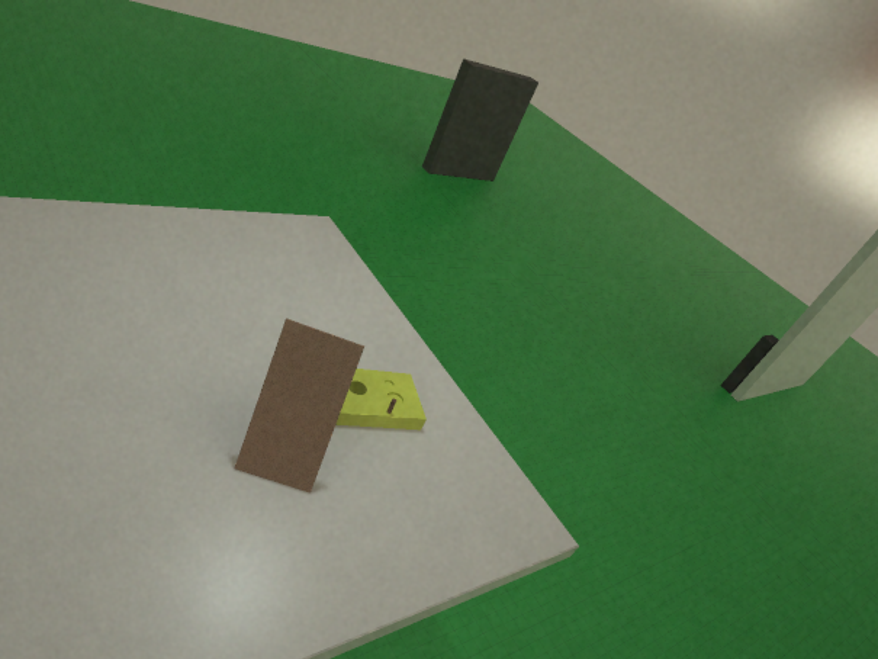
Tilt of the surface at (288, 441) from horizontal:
65 deg
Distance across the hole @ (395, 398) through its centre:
27 millimetres
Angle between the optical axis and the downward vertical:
58 deg
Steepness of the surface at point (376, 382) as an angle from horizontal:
1 deg
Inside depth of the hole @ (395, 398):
4 millimetres
